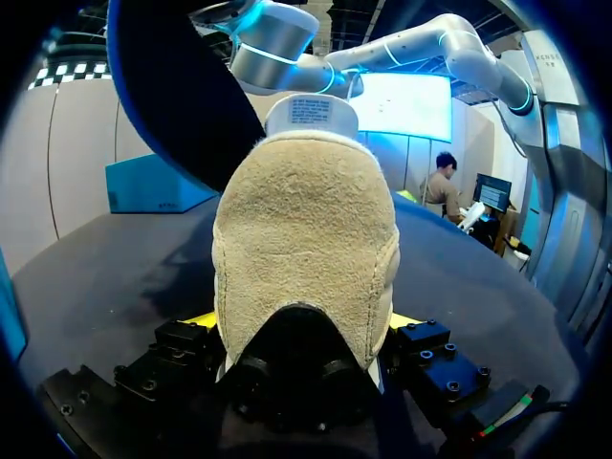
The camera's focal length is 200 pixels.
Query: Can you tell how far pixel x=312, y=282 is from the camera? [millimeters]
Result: Pixel x=312, y=282 sits about 70 mm away.
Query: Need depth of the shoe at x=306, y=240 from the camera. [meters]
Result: Its depth is about 0.072 m.
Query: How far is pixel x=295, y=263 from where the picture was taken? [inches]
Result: The depth is 2.8 in.
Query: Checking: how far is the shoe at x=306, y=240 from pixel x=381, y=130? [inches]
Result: I get 77.9 in.
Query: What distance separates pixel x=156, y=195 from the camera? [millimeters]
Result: 366 mm.
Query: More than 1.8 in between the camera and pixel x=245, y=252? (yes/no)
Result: yes
